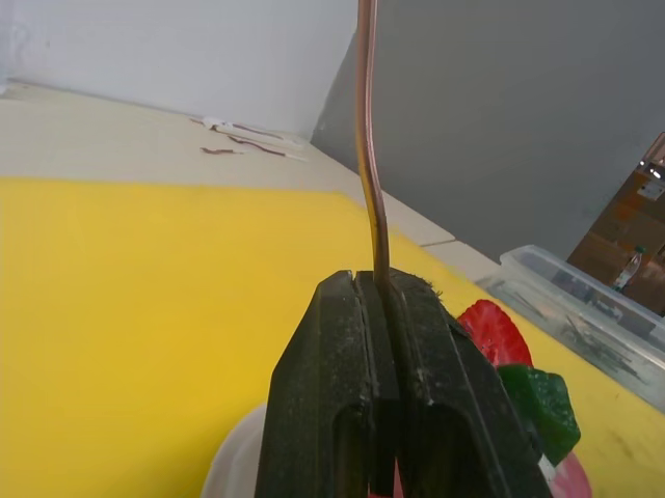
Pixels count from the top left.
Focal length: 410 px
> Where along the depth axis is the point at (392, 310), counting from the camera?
7.3 centimeters.
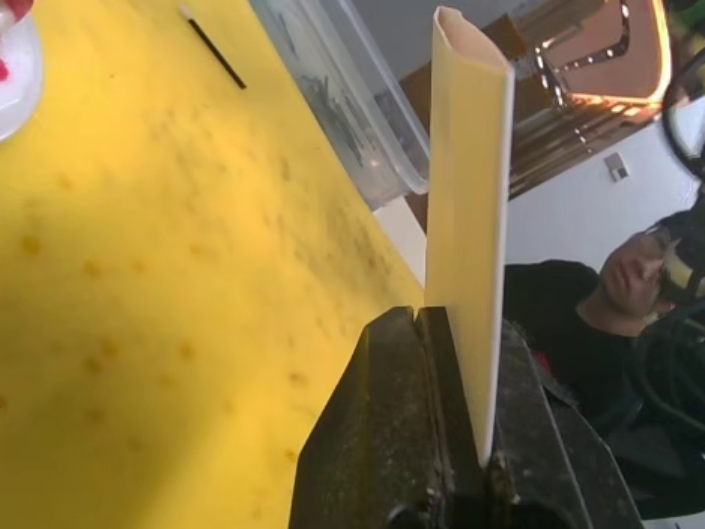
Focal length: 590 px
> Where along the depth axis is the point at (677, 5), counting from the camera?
27.5 centimeters.
